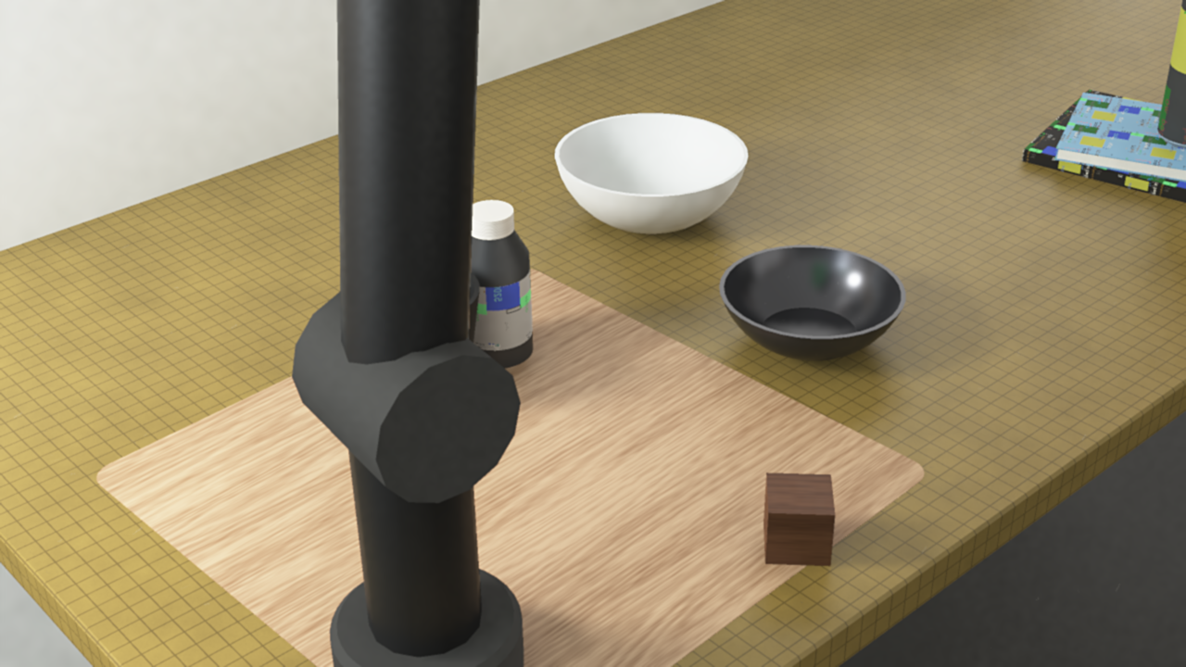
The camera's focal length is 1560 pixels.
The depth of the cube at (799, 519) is 0.8 m.
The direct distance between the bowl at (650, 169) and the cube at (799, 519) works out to 0.5 m.
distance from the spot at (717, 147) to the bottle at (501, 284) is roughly 0.3 m
